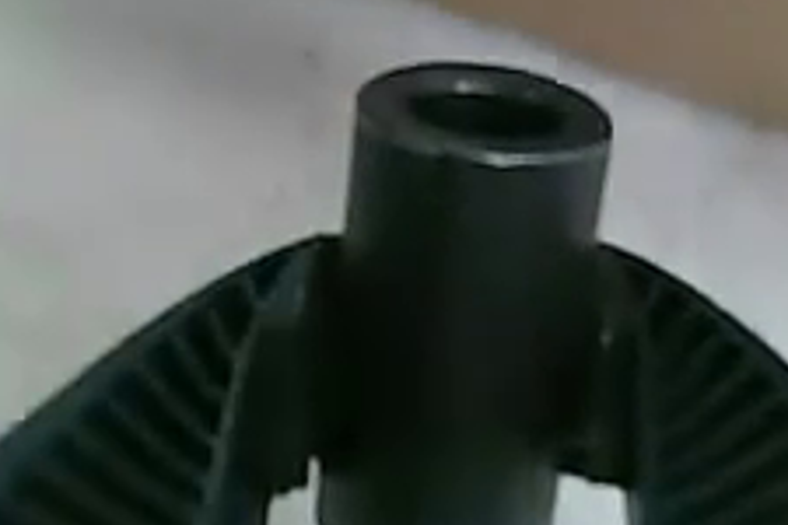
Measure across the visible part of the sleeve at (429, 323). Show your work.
Real size ≈ 2.1 cm
Edge pixels: (331, 310), (598, 348)
Size in pixels = √((598 - 331)² + (348 - 310)²) = 270 px
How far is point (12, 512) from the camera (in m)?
0.094
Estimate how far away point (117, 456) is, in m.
0.099
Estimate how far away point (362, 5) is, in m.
0.208
